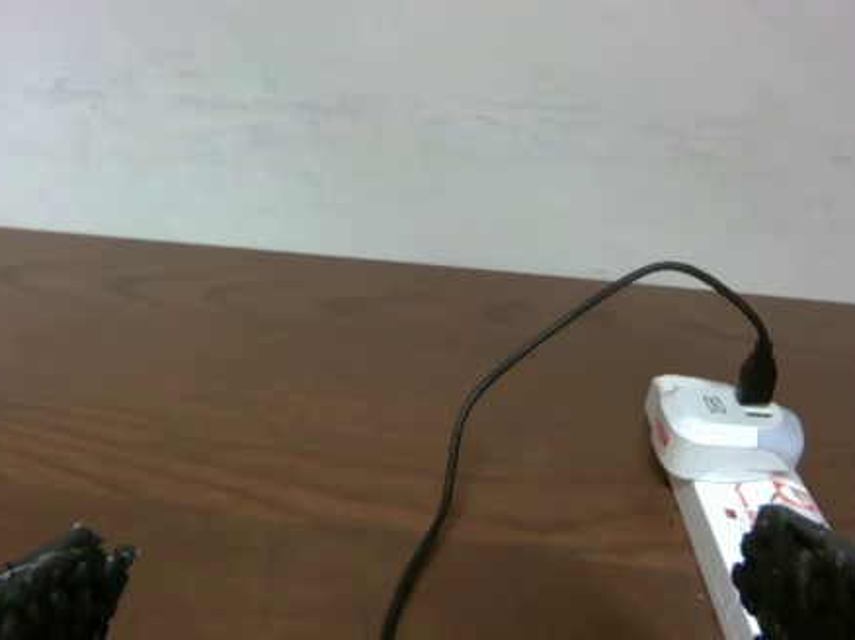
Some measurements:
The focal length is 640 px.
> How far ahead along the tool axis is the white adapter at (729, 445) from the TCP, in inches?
Approx. 8in.
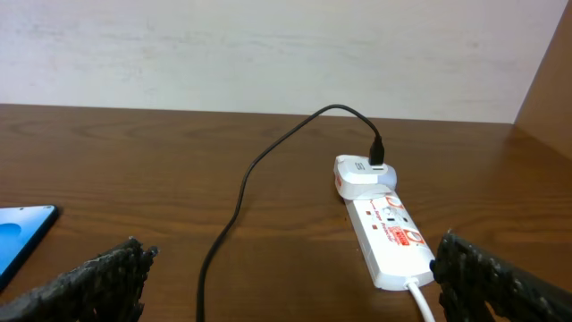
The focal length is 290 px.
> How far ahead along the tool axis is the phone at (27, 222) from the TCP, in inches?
Approx. 7in.
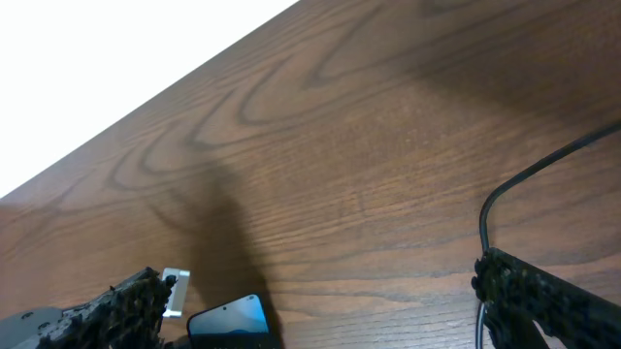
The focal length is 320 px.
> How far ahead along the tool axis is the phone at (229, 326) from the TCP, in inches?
Approx. 6in.
